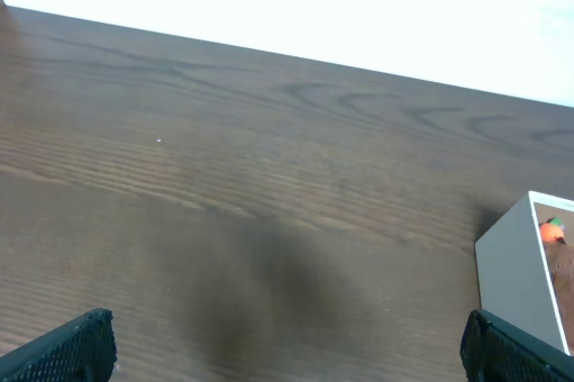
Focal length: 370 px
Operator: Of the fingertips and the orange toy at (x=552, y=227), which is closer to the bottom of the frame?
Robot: the fingertips
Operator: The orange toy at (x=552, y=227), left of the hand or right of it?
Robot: right
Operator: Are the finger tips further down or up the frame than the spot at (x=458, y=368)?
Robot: up
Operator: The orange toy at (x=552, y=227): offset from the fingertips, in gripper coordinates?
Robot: right: 10.7 inches, then down: 4.4 inches, then forward: 9.6 inches
